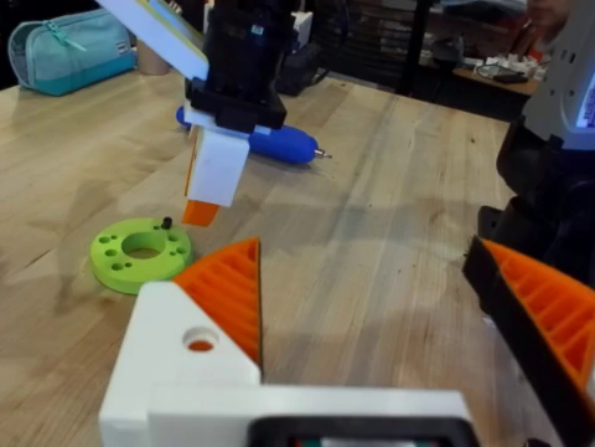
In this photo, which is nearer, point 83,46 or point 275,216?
point 275,216

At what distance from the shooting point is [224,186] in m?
0.328

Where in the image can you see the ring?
(141, 253)

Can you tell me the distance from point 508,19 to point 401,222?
4.954ft

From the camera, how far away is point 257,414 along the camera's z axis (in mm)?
83

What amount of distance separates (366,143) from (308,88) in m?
0.239

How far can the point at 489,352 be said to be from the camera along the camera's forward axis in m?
0.397

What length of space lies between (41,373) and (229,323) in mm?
249

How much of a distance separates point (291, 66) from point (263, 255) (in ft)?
1.638

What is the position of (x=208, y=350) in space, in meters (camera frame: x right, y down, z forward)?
(-0.022, 0.031, 0.109)

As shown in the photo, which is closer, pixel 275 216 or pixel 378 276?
pixel 378 276

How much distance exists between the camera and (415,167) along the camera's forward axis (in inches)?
26.83

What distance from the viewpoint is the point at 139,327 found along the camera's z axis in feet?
0.357

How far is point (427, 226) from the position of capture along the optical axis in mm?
549

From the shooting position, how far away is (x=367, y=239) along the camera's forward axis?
0.506 metres

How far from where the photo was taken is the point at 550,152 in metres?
0.383

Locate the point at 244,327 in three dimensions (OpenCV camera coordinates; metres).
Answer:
(-0.014, 0.028, 0.120)

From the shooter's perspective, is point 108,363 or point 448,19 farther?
point 448,19
